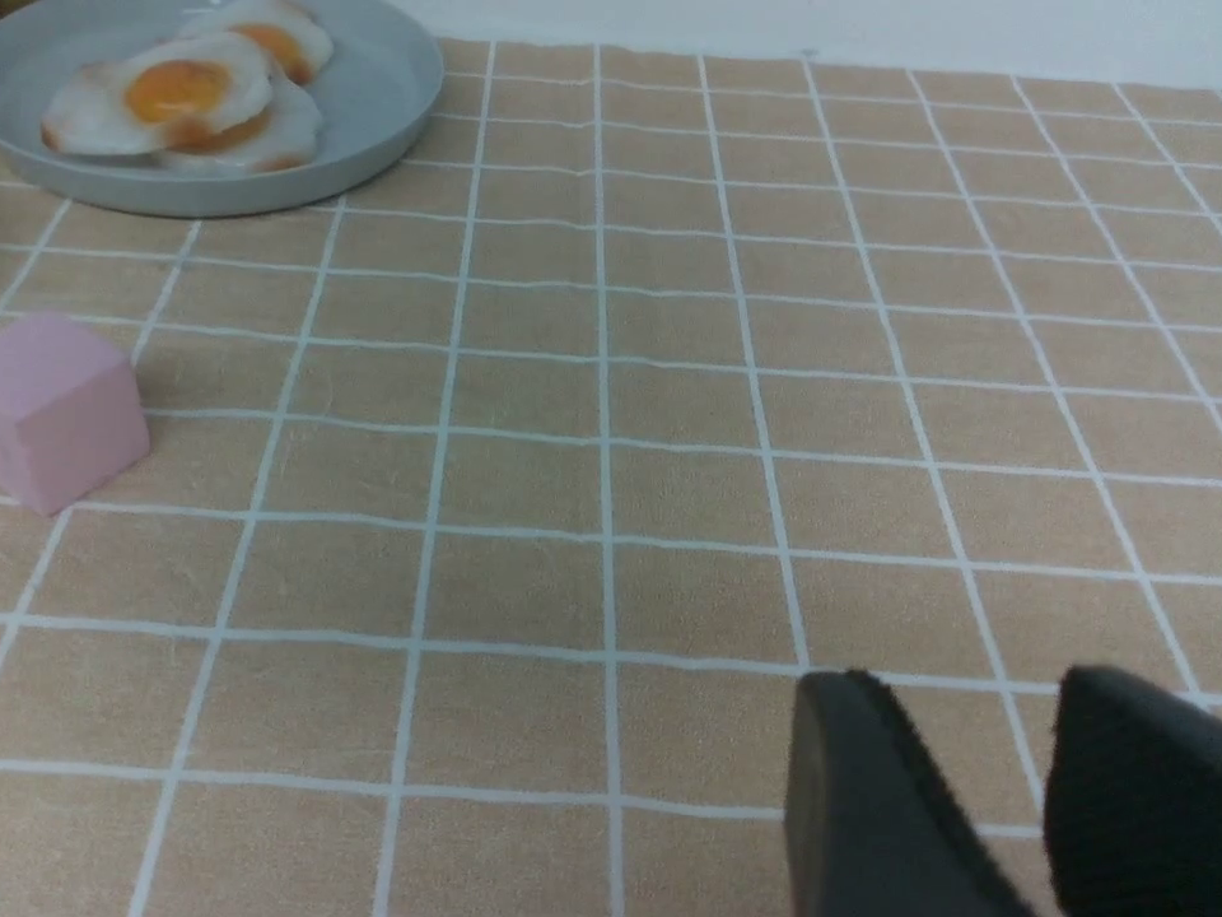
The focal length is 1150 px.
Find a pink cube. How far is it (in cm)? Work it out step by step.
Position in the image: (43, 408)
Endpoints: (2, 330), (98, 487)
Apparent size = sqrt((98 - 2)**2 + (487 - 330)**2) = 184 px
Physical size ~ 4.7 cm
Distance = focal length * physical size / apparent size = 1150 * 4.7 / 184 = 29.4 cm
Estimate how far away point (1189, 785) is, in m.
0.089
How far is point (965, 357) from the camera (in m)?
0.377
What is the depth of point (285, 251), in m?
0.404
